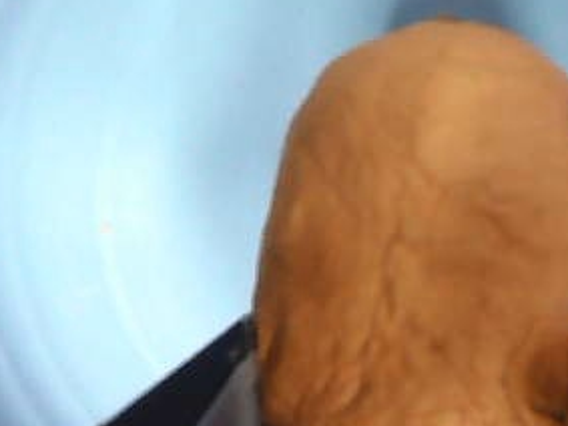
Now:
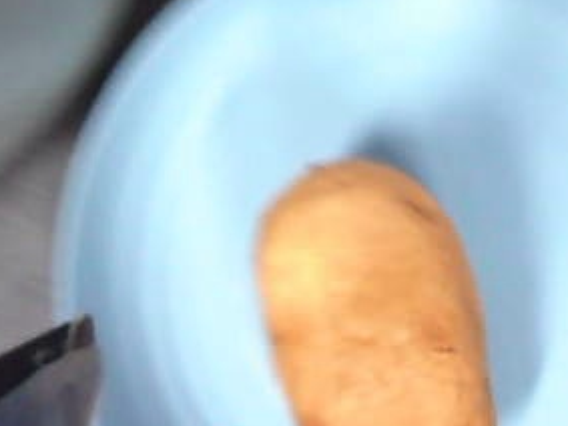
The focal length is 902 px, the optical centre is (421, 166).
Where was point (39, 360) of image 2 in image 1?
on the gripper
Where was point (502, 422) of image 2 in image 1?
out of view
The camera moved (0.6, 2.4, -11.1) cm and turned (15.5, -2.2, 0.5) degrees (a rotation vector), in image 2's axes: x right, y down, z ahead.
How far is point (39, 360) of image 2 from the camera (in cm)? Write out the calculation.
Same point in image 1: it moves with the camera, so can't triangulate
Depth ≈ 11.1 cm
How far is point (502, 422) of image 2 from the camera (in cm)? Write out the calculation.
Same point in image 1: out of view, so can't triangulate
Depth ≈ 26.1 cm
